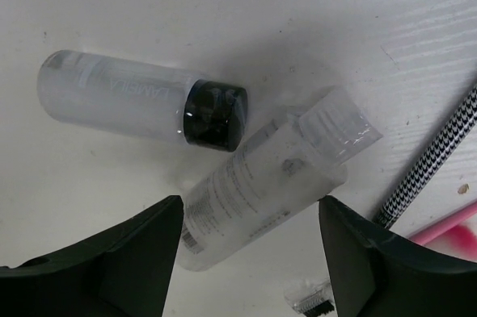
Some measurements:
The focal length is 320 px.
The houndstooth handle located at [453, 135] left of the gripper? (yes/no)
no

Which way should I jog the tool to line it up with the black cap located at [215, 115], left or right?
left

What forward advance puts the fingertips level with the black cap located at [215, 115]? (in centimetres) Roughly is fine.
2 cm

